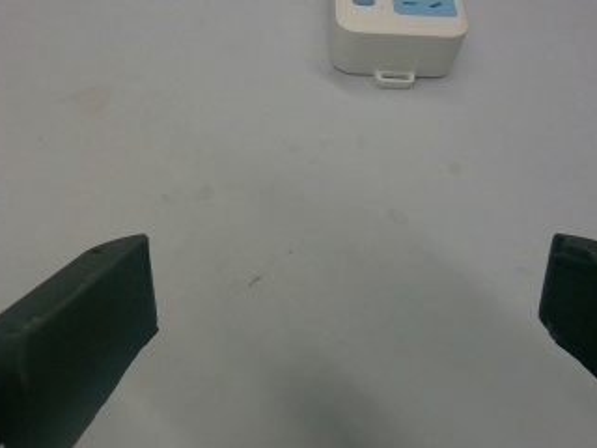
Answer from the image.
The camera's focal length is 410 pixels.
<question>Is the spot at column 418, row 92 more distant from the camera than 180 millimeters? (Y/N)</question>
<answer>Y</answer>
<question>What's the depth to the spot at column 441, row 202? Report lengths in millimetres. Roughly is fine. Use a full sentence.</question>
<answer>Judging by eye, the spot at column 441, row 202 is 189 millimeters from the camera.</answer>
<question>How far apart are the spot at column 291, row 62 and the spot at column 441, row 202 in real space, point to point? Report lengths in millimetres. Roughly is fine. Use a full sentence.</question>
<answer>Measured in 3D, the distance from the spot at column 291, row 62 to the spot at column 441, row 202 is 119 millimeters.</answer>
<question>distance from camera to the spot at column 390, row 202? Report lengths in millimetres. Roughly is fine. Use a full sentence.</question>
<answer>Measured from the camera, the spot at column 390, row 202 is 188 millimeters away.</answer>
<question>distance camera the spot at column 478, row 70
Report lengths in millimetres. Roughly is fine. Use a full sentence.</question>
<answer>Seen from the camera, the spot at column 478, row 70 lies at a depth of 236 millimeters.</answer>
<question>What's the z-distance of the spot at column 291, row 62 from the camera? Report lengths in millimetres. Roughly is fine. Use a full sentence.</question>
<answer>Relative to the camera, the spot at column 291, row 62 sits at a depth of 235 millimeters.</answer>
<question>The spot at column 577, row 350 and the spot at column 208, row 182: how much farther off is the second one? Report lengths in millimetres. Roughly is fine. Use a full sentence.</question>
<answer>The spot at column 208, row 182 sits deeper in the scene than the spot at column 577, row 350, by 112 millimeters.</answer>
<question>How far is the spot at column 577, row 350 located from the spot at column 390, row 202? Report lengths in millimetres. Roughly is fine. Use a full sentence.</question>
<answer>The actual distance between the spot at column 577, row 350 and the spot at column 390, row 202 is close to 114 millimeters.</answer>
